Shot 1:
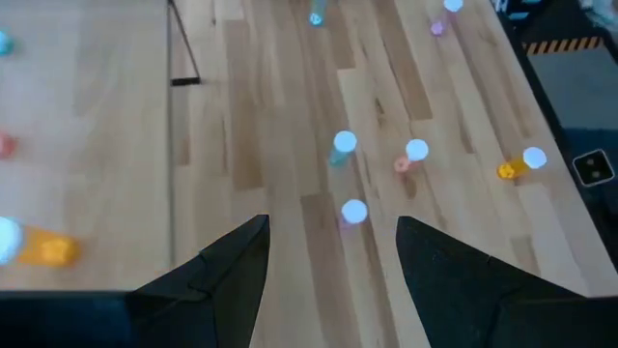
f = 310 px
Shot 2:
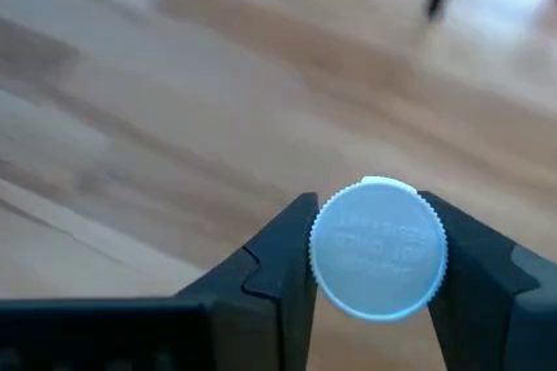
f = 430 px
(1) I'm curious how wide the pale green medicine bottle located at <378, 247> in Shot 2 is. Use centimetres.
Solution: Close to 2.6 cm.
